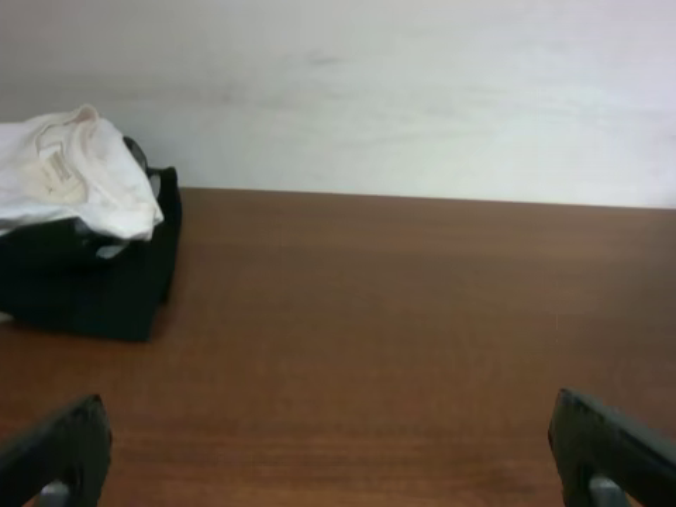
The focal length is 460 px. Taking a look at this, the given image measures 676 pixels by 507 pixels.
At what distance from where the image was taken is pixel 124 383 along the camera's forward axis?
32.4cm

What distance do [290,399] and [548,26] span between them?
499 millimetres

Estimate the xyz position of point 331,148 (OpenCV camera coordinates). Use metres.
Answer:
(-0.009, -0.139, 0.605)

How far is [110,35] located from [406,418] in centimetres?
54.7

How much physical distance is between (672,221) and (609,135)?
0.144 meters

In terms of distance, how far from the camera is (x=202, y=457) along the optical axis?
27.6 cm

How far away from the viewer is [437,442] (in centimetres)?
29.2

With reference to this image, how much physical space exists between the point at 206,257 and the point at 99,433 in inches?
15.72

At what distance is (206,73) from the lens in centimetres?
56.3

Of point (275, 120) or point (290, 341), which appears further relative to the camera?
point (275, 120)

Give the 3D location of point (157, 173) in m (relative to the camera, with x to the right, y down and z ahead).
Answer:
(-0.217, -0.095, 0.545)

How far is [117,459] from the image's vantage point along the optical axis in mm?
272

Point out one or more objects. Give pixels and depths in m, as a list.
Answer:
- pale wall [445,85]: 0.559 m

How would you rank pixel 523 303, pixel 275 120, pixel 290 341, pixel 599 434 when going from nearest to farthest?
pixel 599 434 < pixel 290 341 < pixel 523 303 < pixel 275 120

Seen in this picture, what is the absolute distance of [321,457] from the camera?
11.01 inches

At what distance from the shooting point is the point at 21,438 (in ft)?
0.233

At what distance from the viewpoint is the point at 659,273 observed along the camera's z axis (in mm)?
480

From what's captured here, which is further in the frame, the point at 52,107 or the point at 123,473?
the point at 52,107
